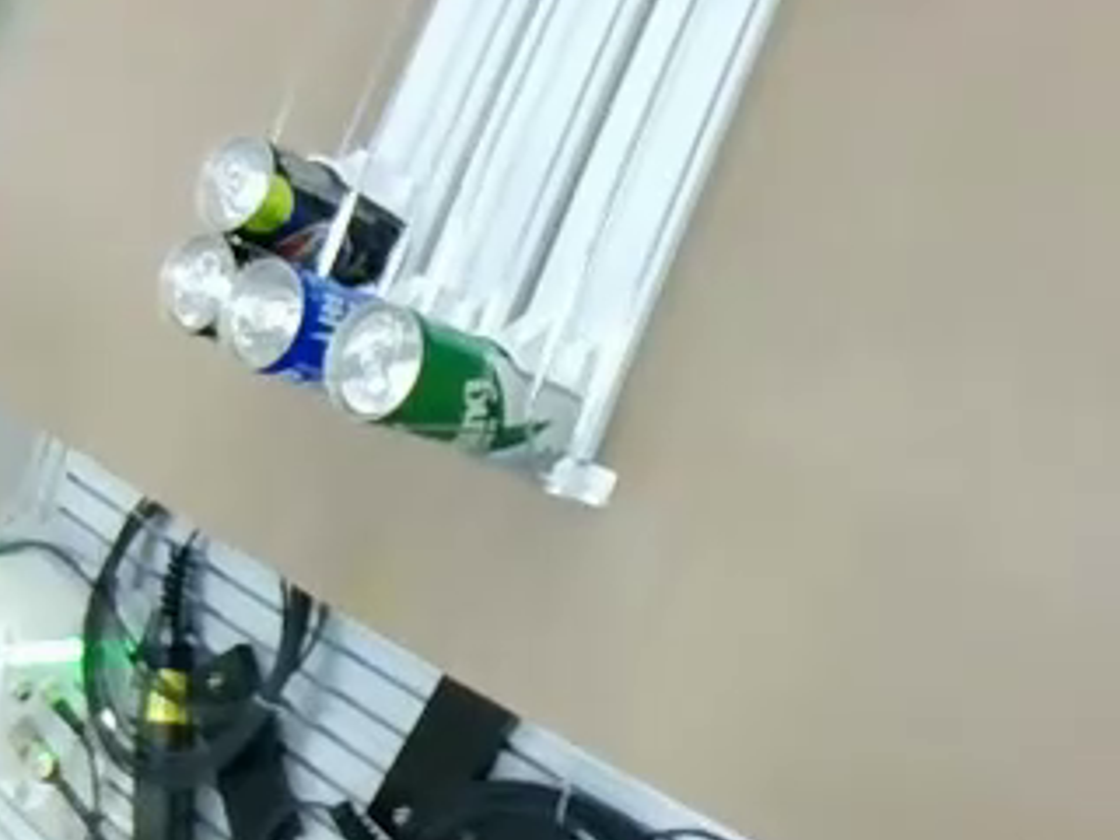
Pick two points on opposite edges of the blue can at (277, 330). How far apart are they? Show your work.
Real span ≈ 4.8 cm
Endpoints: (259, 368), (308, 271)
Span in pixels = √((308 − 259)² + (368 − 271)²) = 109 px
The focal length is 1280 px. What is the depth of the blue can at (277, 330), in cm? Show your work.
Distance from the camera = focal length × real span / span in pixels = 1280 × 4.8 / 109 = 56.4 cm
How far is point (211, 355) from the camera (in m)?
0.761
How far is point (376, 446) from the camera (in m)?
0.694
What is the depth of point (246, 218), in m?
0.586
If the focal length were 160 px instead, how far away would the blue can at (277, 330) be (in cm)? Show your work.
Distance from the camera = focal length × real span / span in pixels = 160 × 4.8 / 109 = 7.0 cm
